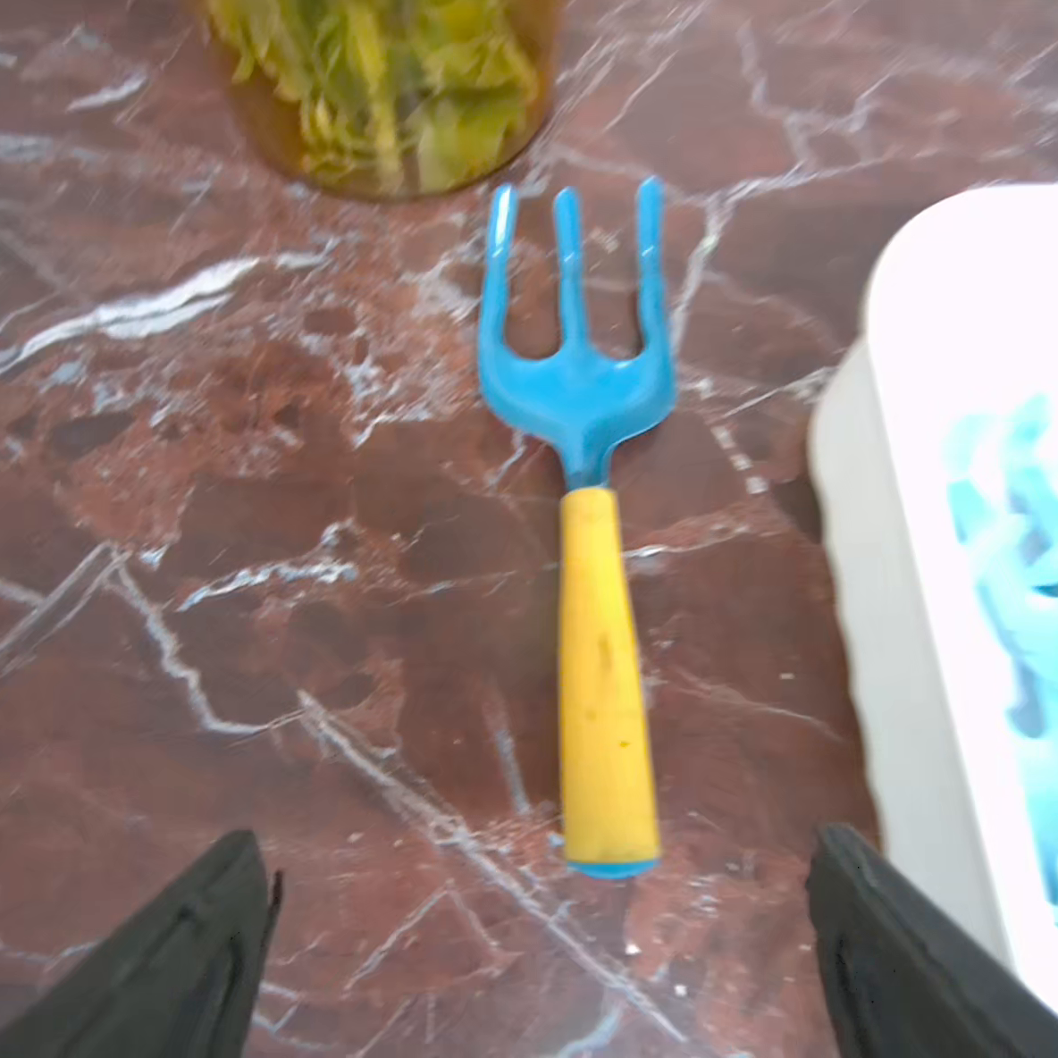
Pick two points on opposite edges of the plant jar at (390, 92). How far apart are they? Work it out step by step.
Physical size ≈ 12.5 cm
Edge pixels: (230, 92), (549, 92)
Apparent size = 549 - 230 = 319 px
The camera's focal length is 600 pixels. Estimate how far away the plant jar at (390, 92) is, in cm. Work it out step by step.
Distance = focal length × physical size / apparent size = 600 × 12.5 / 319 = 23.5 cm
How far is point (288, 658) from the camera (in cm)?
18.6
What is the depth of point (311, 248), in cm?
23.6
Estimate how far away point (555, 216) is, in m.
0.25
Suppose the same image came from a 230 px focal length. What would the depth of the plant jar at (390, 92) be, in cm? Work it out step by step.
Distance = focal length × physical size / apparent size = 230 × 12.5 / 319 = 9.0 cm
